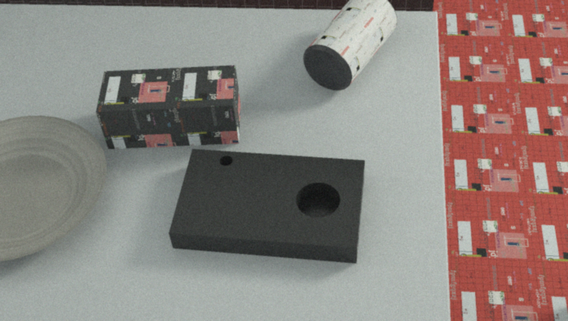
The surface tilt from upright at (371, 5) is 75 deg.
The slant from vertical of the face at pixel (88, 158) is 59 deg.
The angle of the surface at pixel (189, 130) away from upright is 0 deg.
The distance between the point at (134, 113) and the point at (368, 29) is 0.290 m.
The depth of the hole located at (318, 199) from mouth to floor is 0.024 m.
